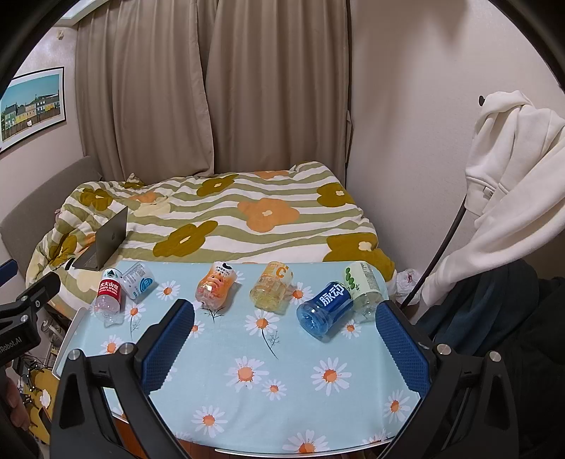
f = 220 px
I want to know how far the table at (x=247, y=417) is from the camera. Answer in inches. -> 9.2 in
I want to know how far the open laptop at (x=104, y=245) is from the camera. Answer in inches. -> 28.3 in
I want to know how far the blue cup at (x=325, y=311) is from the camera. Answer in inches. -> 12.8 in
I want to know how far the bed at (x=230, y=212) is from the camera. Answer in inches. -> 38.0 in
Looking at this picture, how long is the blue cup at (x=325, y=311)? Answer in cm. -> 10.1 cm
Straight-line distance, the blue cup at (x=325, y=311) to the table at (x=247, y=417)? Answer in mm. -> 208 mm
